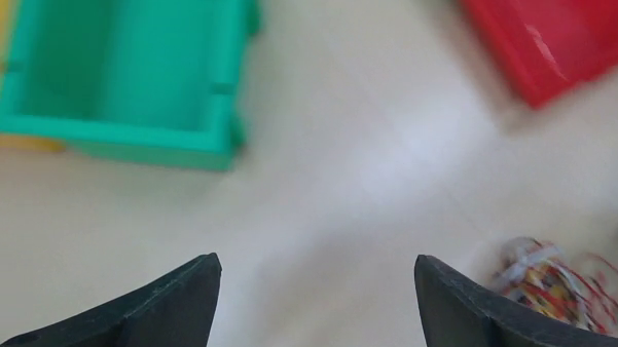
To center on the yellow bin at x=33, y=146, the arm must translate left.
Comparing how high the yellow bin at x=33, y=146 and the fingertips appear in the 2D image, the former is higher.
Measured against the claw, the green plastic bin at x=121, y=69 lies left.
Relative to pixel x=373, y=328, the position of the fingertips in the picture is higher.
